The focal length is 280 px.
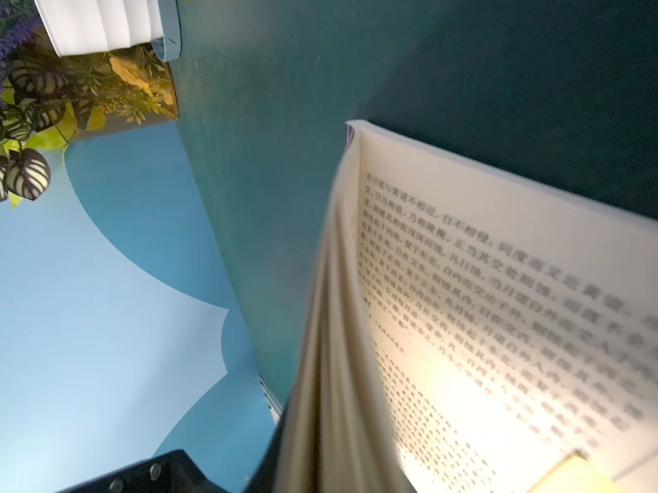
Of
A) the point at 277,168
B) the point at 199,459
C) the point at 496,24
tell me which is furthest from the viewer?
the point at 199,459

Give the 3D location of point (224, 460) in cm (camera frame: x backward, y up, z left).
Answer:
(-61.8, -44.3, 23.4)

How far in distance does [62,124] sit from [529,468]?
1.862 feet

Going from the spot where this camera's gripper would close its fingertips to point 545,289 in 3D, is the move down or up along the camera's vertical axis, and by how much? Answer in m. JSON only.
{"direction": "up", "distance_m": 0.036}

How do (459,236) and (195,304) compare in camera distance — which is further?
(195,304)

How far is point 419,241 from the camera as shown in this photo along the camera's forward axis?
116 millimetres

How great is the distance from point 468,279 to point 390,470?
0.064 metres

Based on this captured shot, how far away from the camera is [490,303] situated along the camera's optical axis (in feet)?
0.324

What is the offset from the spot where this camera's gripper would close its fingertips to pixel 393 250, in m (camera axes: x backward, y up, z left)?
(-0.034, 0.046, -0.034)

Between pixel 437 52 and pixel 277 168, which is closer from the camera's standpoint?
pixel 437 52

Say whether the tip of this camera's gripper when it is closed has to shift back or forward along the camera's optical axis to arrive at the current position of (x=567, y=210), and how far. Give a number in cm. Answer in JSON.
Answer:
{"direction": "back", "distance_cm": 2.3}

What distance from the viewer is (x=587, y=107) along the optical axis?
2.63 inches

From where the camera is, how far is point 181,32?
11.79 inches

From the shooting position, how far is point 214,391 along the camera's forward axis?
1.960 ft

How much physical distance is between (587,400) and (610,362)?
15mm

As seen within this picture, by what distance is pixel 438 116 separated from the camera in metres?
0.096

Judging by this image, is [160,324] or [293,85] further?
[160,324]

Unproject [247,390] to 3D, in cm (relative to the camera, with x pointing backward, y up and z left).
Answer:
(-62.8, -30.4, 18.5)

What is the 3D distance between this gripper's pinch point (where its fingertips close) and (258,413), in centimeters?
64.9

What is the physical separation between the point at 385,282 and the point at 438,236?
0.137 ft

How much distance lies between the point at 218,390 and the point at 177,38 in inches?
23.60

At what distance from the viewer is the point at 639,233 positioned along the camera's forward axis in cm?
6.6

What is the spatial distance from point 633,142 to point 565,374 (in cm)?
6.3

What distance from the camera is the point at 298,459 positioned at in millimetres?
68

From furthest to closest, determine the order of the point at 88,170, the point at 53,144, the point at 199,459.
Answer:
1. the point at 199,459
2. the point at 88,170
3. the point at 53,144

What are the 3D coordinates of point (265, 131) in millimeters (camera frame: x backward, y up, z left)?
(-205, 82, 49)

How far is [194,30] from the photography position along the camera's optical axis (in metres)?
0.263
